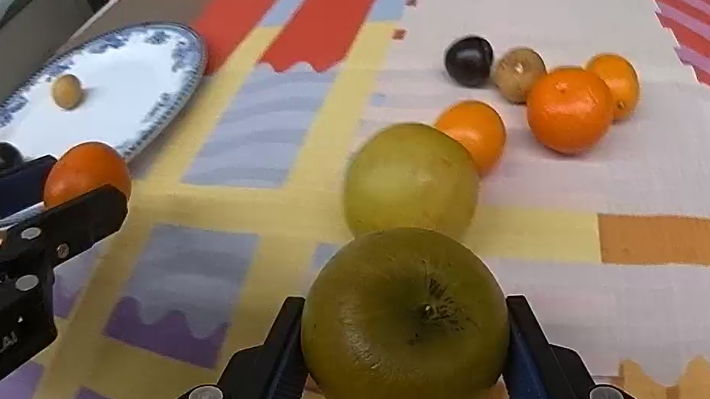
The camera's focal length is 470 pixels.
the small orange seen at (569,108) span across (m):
0.04
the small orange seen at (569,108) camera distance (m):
0.19
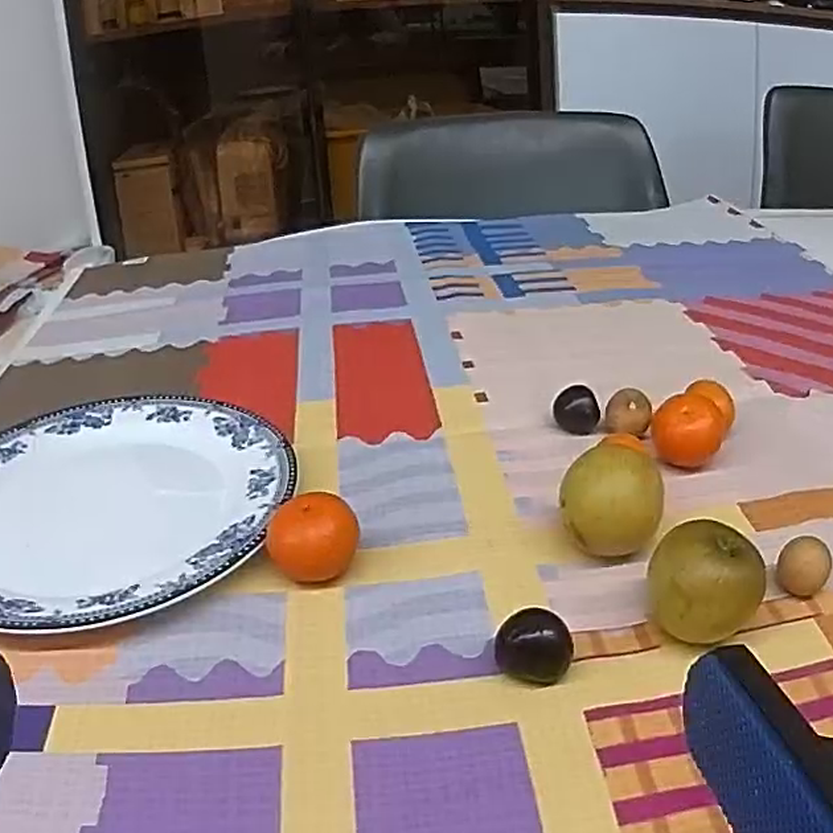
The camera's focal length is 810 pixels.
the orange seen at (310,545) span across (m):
0.04
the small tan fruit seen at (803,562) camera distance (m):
0.31
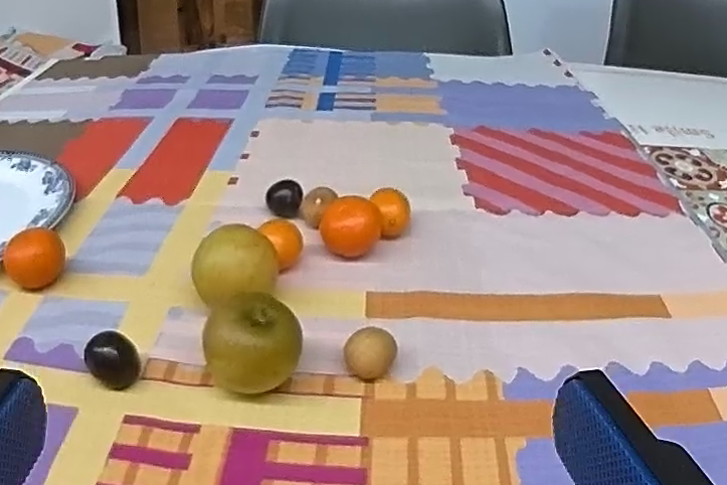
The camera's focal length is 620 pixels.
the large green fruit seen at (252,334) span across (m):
0.05
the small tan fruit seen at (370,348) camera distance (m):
0.30
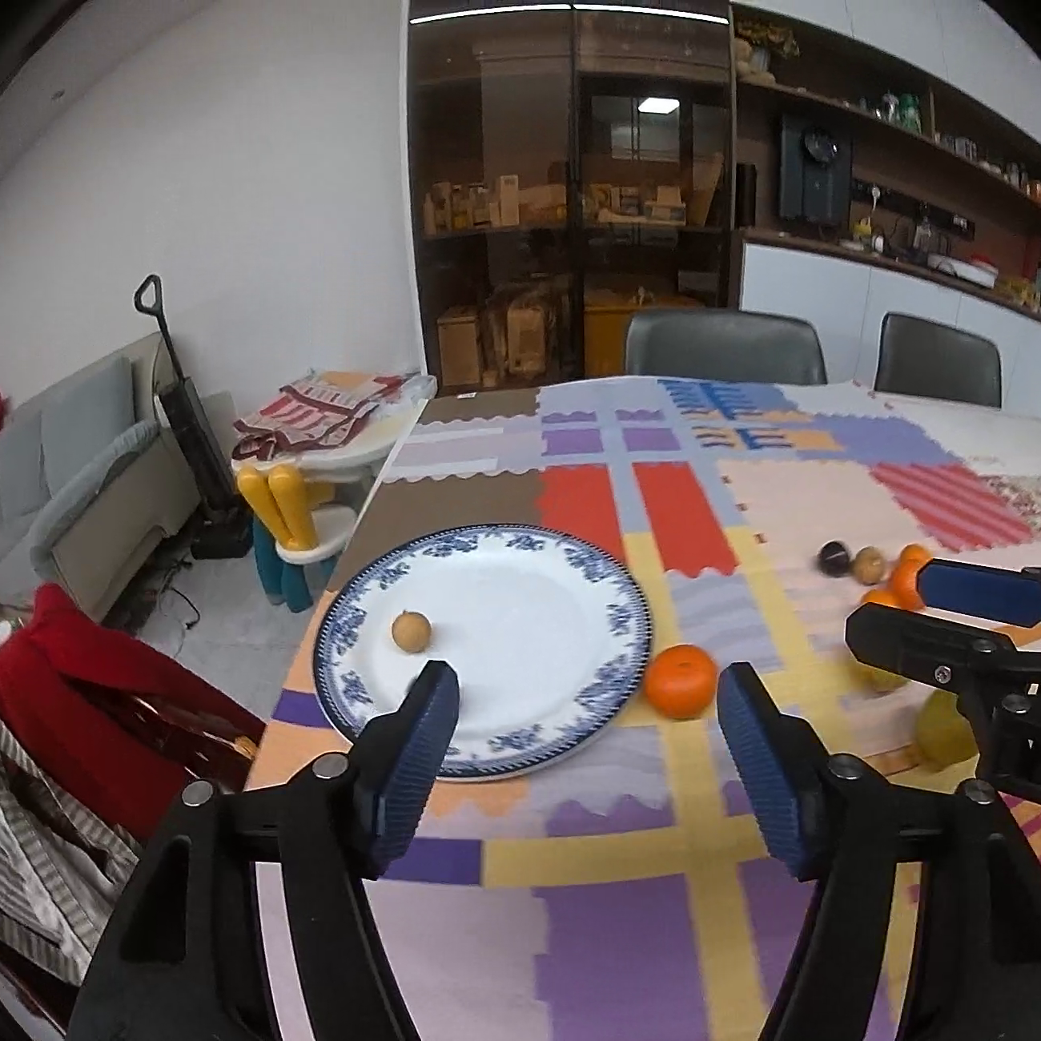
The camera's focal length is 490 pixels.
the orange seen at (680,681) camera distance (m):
0.25
